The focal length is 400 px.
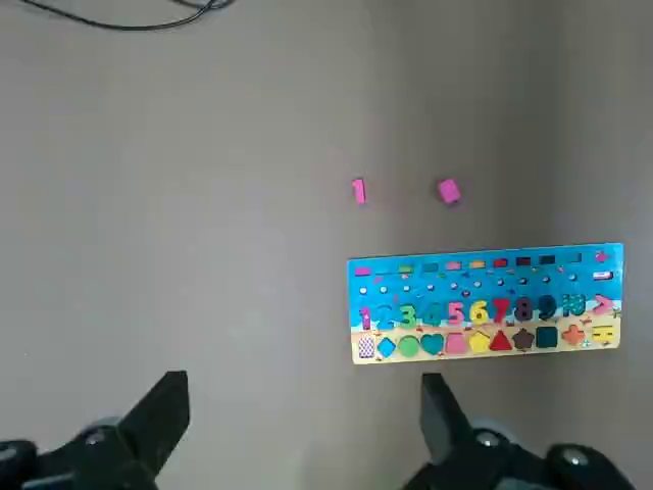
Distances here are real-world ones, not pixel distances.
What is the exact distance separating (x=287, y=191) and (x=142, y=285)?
0.290 meters

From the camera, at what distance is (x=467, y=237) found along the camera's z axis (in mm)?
640

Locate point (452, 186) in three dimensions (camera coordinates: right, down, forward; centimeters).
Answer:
(19.5, -10.1, 62.1)

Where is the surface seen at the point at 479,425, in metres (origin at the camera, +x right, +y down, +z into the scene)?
(0.261, 0.302, 0.680)

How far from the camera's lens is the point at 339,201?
2.090 feet

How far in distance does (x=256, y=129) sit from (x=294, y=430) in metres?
0.511

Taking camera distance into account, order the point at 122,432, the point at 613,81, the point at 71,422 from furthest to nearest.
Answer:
the point at 71,422, the point at 613,81, the point at 122,432

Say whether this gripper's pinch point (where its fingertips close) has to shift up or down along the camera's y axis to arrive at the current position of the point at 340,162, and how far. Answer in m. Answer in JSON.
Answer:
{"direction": "up", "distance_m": 0.190}

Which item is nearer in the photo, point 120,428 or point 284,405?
point 120,428

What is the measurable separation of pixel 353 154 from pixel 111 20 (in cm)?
42.6

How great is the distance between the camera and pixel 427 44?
0.601 metres

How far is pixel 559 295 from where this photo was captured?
2.116ft

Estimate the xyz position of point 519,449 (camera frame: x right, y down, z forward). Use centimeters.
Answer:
(4.8, 5.0, 9.8)

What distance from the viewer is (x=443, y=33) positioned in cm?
59.8

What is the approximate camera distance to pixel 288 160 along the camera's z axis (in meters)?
0.630

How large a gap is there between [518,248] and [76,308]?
2.440 feet

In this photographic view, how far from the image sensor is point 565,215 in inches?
24.84

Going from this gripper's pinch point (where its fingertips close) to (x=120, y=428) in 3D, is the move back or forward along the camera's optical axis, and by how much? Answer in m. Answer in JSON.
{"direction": "back", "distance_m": 0.049}

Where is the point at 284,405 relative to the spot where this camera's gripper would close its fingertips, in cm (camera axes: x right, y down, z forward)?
(-6.8, 21.7, 52.6)

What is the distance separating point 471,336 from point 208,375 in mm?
450

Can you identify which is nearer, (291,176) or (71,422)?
(291,176)

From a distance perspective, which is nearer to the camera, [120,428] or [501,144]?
[120,428]

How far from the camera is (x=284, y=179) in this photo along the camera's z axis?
634mm

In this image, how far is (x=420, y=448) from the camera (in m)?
0.688

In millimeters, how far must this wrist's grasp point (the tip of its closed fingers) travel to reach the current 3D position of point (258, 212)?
509

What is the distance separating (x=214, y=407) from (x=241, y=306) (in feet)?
0.619

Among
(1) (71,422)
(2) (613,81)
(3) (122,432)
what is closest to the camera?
(3) (122,432)
